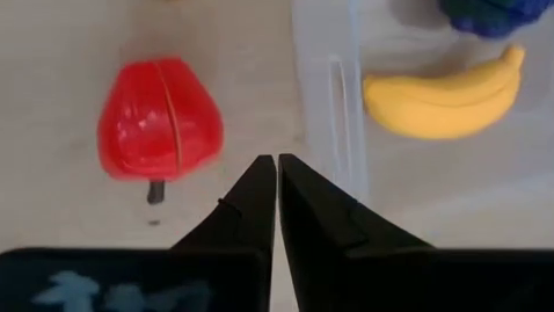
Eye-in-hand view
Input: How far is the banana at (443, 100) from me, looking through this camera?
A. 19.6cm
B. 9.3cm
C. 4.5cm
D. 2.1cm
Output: A
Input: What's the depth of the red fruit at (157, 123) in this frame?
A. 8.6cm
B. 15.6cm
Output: B
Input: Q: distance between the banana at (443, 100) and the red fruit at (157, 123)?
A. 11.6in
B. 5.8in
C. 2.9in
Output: B
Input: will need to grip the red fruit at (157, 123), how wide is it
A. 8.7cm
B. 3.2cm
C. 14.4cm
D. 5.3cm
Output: D
